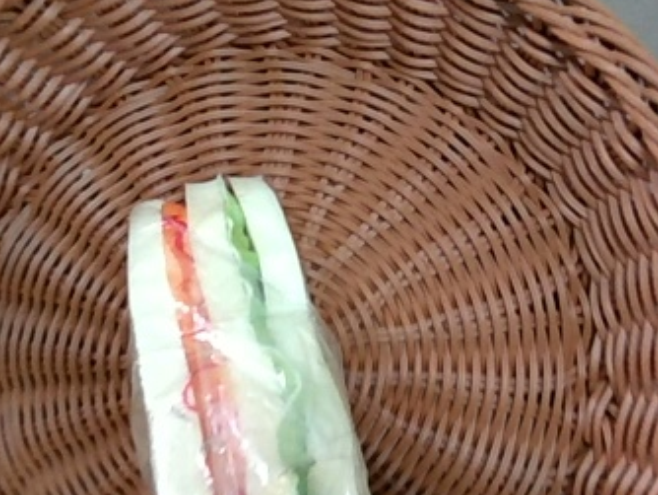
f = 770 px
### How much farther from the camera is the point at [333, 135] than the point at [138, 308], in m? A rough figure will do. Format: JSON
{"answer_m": 0.07}

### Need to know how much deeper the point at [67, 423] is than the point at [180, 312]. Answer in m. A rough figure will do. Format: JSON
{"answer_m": 0.08}

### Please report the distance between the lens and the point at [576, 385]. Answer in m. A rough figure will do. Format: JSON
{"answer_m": 0.26}

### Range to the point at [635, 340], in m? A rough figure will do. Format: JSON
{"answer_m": 0.24}

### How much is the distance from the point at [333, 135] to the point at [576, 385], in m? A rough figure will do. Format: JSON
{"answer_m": 0.12}

